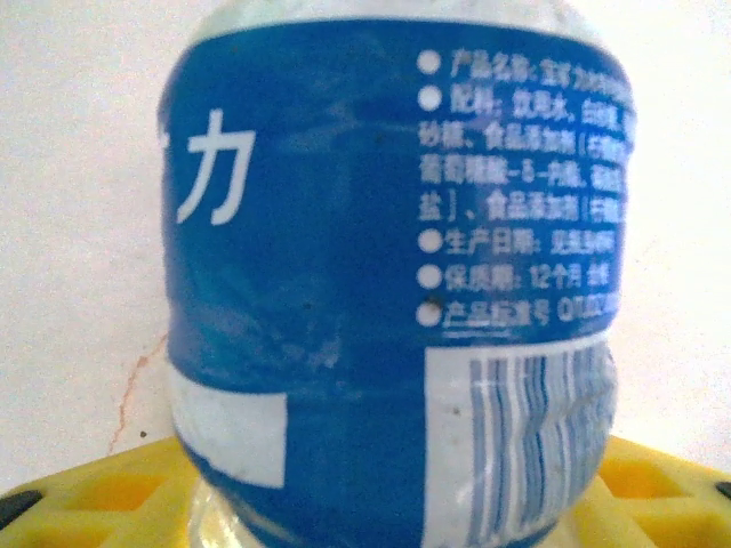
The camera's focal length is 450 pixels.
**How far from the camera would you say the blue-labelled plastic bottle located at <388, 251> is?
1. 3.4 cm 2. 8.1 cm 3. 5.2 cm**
3

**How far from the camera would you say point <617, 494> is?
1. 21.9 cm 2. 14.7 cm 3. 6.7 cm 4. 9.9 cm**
3

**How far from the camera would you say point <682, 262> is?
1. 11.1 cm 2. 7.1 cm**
1

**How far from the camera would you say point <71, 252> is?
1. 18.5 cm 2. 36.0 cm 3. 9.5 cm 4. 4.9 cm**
3

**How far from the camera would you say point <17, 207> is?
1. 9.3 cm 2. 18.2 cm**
1

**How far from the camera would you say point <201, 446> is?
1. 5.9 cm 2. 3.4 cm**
1

